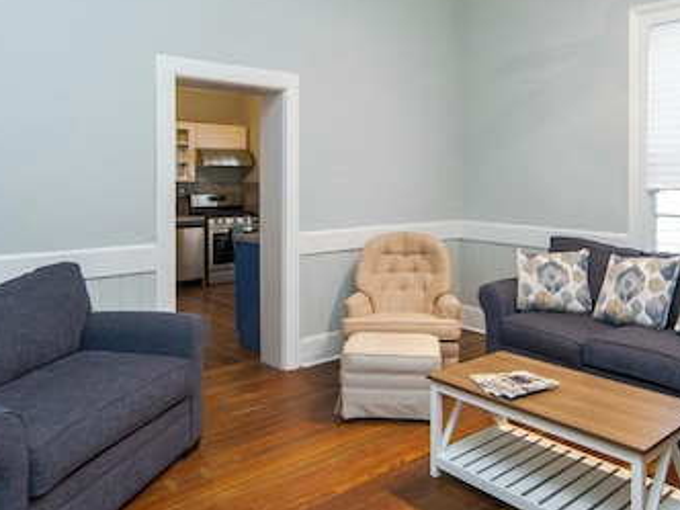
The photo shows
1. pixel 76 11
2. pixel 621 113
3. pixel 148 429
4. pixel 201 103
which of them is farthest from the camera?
pixel 201 103

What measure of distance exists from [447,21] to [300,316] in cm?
282

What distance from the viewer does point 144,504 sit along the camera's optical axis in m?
2.63

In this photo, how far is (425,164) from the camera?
16.3 feet

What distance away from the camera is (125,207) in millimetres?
3584

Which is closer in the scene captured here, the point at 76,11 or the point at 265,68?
the point at 76,11

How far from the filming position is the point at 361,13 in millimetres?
4464

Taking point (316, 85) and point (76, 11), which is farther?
point (316, 85)

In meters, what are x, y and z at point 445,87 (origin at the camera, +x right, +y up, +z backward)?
(0.93, 1.47, -5.04)

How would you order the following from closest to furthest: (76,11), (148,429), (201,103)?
(148,429), (76,11), (201,103)

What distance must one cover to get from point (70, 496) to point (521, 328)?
97.1 inches

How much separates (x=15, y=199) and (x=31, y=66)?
0.69 m

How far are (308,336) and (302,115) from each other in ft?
5.26

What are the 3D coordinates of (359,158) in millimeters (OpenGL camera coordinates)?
(168, 753, -4564)

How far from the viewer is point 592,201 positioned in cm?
419

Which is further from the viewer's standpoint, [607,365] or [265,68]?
[265,68]

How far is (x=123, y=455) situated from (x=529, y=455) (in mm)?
1742

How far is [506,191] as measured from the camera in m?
4.83

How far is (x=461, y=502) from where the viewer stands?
2.53 metres

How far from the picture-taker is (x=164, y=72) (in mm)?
3618

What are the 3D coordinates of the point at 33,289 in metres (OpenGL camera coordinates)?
(-1.39, -0.15, -2.90)

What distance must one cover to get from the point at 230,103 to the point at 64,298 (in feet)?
20.6

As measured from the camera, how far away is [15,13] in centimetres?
314
